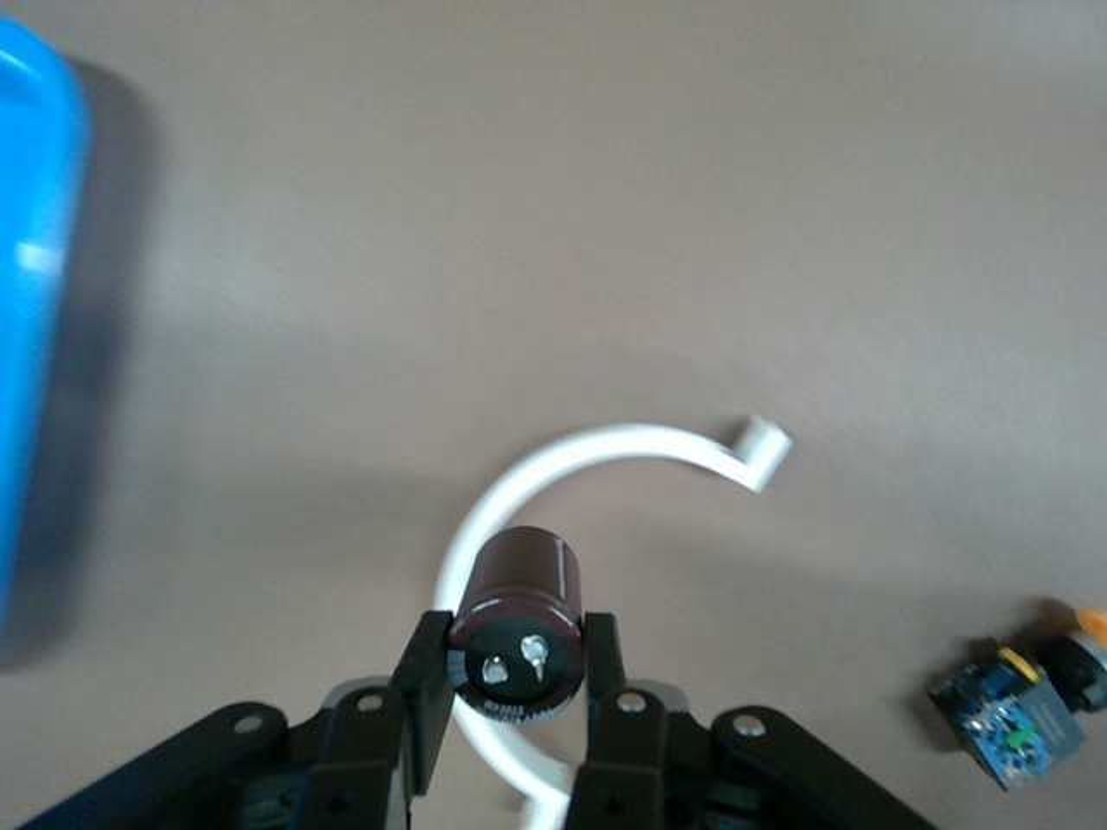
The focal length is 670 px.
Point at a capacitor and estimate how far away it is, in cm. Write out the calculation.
Location: (516, 635)
Opposite edges: (455, 624), (580, 624)
Size in the image = 580 - 455 = 125 px
Real size ≈ 2.7 cm
Distance from the camera = focal length * real size / size in the image = 670 * 2.7 / 125 = 14.5 cm
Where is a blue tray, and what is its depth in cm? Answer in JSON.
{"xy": [44, 120], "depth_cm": 24.8}
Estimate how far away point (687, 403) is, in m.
0.285
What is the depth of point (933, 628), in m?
0.291
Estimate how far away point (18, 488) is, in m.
0.259
